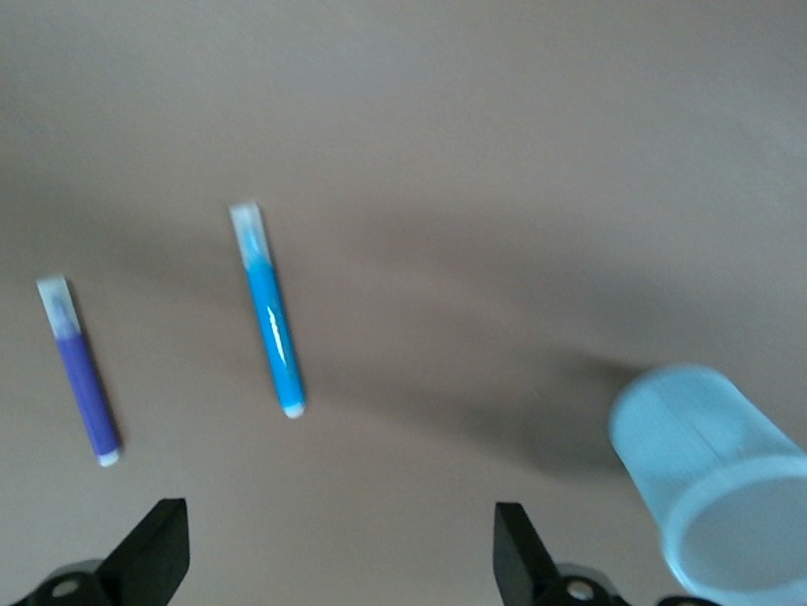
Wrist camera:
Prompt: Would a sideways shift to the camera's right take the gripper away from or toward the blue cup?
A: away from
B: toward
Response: B

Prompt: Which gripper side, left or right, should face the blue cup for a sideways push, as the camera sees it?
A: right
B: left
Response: A

